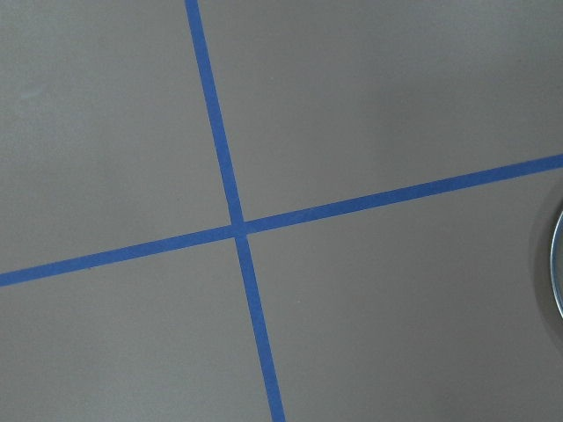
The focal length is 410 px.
The surface at (22, 200) is at a depth of 33.0 cm.
In this image, the depth of the surface at (406, 41) is roughly 31.7 cm.
From the viewpoint of this photo, the surface at (427, 212) is 31.5 cm away.
Looking through the camera, the surface at (247, 341) is about 32.0 cm away.
In this image, the depth of the surface at (199, 41) is roughly 32.4 cm.
The surface at (350, 222) lies at roughly 31.7 cm from the camera.
